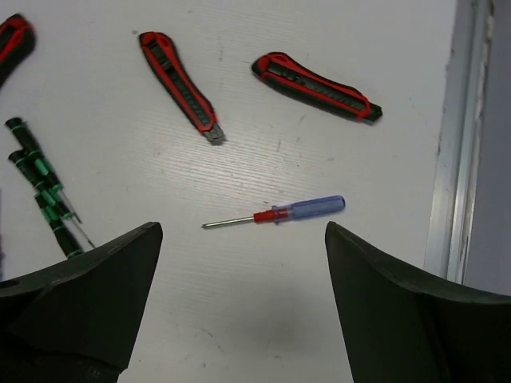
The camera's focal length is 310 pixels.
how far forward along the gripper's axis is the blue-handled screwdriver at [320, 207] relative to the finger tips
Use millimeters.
Around 130 millimeters forward.
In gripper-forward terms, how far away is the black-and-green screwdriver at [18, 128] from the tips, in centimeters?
20.6 centimeters more.
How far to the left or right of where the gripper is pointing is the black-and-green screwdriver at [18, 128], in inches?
Should be 10.7 inches left.
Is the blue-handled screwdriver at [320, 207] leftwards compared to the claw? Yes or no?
No.
